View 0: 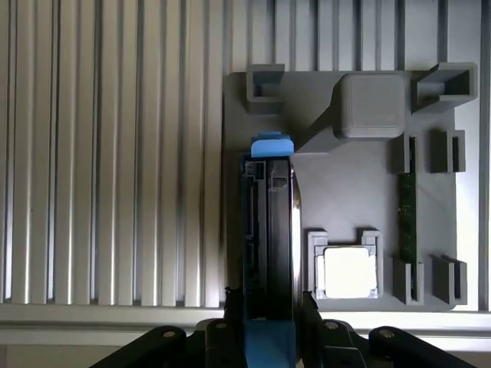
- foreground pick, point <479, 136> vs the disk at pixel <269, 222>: the disk at pixel <269, 222>
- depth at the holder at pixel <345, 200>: 27 cm
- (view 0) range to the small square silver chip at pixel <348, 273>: 25 cm
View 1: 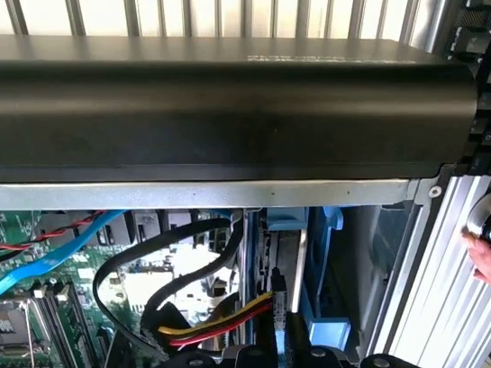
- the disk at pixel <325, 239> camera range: 19 cm
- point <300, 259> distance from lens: 17 cm
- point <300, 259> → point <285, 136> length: 7 cm
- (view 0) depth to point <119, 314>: 27 cm
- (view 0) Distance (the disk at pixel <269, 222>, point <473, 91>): 22 cm
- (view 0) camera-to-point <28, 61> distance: 28 cm
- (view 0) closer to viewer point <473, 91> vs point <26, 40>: point <473, 91>
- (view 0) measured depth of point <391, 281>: 26 cm
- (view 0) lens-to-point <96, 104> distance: 28 cm
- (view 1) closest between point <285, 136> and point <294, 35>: point <285, 136>
